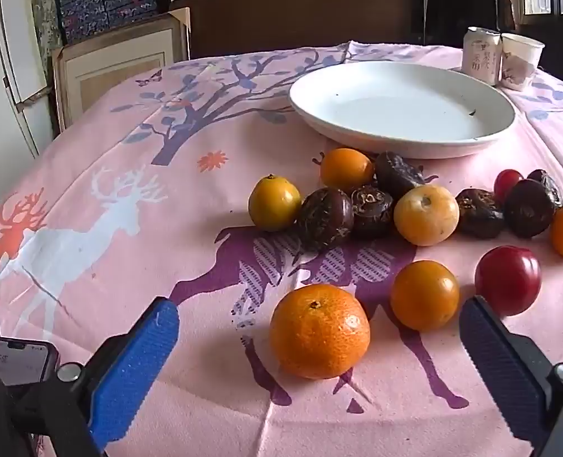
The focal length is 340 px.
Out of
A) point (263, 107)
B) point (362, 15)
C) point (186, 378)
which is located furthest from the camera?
point (362, 15)

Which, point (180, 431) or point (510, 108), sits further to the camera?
point (510, 108)

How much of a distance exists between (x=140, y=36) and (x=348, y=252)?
1.265 meters

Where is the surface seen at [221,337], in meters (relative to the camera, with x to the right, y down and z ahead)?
(-0.034, 0.061, 0.184)

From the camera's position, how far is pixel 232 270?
22.3 cm

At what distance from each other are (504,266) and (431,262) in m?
0.041

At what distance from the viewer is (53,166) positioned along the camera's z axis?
356 millimetres

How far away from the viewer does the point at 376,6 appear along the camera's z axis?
100.6 cm

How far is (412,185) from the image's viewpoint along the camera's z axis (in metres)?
0.229

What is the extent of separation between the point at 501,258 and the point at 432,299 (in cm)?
4.7

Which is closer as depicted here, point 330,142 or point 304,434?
point 304,434

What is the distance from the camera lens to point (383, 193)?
0.231 m

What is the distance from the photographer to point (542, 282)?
0.174 meters

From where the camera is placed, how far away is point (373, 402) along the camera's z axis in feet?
0.474

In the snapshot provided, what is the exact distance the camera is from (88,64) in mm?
1114

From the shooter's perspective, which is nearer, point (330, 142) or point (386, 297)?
point (386, 297)

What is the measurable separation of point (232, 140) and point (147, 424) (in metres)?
0.284

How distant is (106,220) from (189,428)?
197 mm

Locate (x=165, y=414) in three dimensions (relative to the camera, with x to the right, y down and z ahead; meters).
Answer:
(-0.061, 0.095, 0.150)

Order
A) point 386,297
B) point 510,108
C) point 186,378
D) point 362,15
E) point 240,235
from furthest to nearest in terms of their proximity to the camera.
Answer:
point 362,15 → point 510,108 → point 240,235 → point 386,297 → point 186,378

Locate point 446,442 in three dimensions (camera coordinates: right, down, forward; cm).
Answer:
(7.1, 9.9, 12.0)

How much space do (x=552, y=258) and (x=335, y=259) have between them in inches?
6.22

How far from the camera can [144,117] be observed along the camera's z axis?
0.445m
